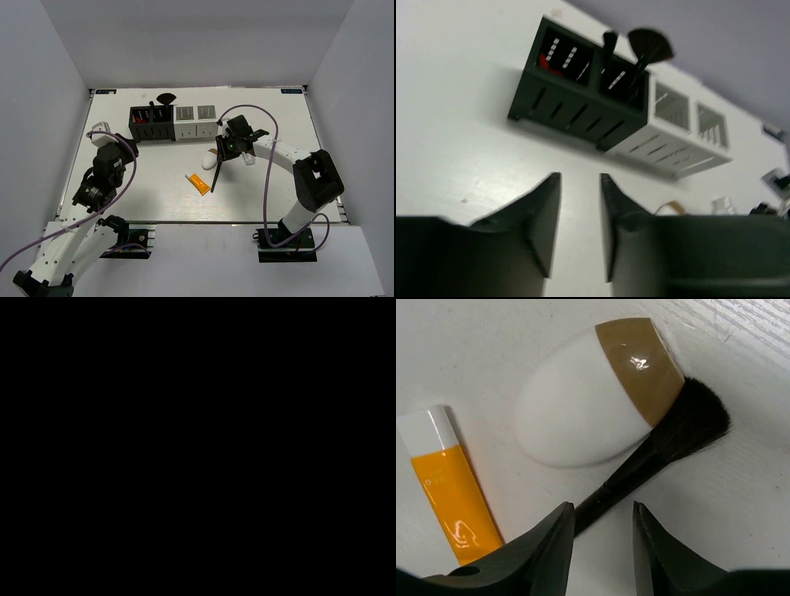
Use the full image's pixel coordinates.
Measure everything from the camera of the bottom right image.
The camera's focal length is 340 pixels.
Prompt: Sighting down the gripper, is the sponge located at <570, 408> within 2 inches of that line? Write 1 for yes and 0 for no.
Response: 1

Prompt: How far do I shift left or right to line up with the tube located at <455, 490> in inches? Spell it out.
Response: four inches to the left

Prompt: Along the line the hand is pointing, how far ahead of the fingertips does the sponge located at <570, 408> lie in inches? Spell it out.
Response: two inches

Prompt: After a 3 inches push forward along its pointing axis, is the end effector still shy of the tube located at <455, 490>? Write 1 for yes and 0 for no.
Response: 0

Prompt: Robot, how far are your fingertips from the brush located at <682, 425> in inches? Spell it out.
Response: two inches

